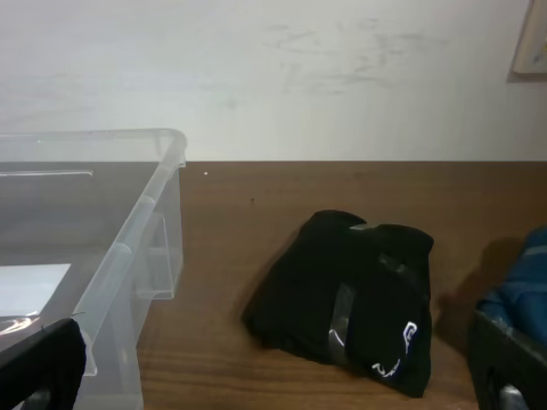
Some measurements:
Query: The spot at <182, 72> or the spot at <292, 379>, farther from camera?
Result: The spot at <182, 72>.
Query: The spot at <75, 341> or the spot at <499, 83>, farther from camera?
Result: The spot at <499, 83>.
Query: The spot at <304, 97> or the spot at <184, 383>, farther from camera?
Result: The spot at <304, 97>.
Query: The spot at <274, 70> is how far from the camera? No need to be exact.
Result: 56 cm.
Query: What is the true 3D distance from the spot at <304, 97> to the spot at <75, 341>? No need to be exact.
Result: 55 cm.
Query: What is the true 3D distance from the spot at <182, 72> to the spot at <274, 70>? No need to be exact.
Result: 14 cm.
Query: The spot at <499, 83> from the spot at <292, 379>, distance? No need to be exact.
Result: 55 cm.
